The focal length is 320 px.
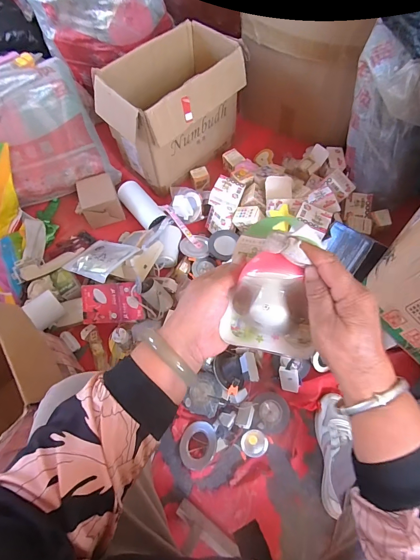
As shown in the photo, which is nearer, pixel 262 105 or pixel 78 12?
pixel 78 12

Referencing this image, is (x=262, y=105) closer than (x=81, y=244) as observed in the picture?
No

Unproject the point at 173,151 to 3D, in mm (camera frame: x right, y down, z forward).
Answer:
(-105, -374, 922)

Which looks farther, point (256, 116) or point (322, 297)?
point (256, 116)

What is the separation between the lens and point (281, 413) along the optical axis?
0.75 metres

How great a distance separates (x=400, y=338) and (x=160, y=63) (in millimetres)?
989

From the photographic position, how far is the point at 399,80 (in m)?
0.64

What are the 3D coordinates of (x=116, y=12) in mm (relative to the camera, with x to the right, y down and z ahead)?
(-287, -824, 973)

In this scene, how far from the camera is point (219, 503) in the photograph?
0.69 meters

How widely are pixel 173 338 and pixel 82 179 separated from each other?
847 mm

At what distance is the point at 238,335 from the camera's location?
1.113 ft

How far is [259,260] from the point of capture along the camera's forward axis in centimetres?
30.2

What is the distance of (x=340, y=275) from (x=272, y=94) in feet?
3.47

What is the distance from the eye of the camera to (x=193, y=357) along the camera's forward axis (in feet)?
1.03

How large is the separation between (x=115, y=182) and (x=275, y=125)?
62.1 centimetres

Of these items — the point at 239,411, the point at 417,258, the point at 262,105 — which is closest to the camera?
the point at 417,258

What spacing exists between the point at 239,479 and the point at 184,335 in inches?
22.64

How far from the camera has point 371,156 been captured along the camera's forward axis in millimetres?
852

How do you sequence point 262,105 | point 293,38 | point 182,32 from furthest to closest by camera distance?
point 262,105 > point 182,32 > point 293,38

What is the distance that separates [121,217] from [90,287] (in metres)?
0.29

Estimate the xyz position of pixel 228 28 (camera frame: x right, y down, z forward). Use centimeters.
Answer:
(7.3, -98.2, 123.5)

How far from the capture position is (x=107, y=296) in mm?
810

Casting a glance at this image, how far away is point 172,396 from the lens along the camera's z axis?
0.30 metres
